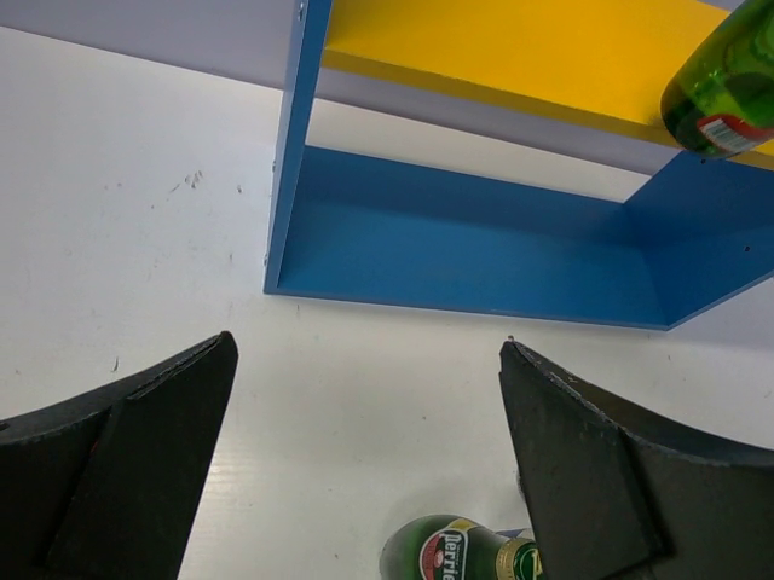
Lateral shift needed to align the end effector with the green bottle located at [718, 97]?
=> 18.9 centimeters right
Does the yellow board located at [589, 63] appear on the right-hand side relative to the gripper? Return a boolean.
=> True
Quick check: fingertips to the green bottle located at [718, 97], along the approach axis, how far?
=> 17.1 centimeters
